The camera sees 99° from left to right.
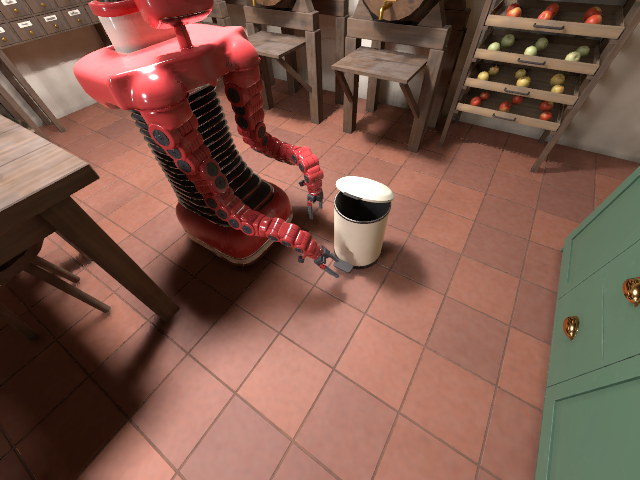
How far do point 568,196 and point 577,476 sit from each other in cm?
154.6

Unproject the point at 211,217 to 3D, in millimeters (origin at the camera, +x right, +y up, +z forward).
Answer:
(-512, 106, 1297)

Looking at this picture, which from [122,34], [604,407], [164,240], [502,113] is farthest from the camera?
[502,113]

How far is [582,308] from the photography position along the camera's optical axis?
0.97m

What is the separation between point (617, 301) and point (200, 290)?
5.136 ft

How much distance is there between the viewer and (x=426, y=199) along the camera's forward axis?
1688mm

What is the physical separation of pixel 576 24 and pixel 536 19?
16.9 cm

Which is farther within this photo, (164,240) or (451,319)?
(164,240)

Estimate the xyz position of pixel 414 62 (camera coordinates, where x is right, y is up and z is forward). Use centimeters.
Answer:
(53.9, 101.3, 156.9)

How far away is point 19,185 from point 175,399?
2.796 ft

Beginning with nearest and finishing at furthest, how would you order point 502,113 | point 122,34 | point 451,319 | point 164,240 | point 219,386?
1. point 122,34
2. point 219,386
3. point 451,319
4. point 164,240
5. point 502,113

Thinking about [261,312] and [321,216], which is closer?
[261,312]

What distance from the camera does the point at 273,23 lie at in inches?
75.78

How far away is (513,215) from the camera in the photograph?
1.58 metres

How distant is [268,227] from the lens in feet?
3.53

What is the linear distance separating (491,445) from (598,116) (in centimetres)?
211.5

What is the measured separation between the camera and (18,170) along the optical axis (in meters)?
0.71

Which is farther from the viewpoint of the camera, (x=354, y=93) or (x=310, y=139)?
(x=310, y=139)

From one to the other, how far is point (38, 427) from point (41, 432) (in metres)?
0.03

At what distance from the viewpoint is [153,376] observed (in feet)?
3.62

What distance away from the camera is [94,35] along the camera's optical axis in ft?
8.36

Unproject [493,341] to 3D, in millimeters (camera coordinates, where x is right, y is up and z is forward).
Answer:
(719, -420, 1138)

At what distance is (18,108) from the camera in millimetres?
2100
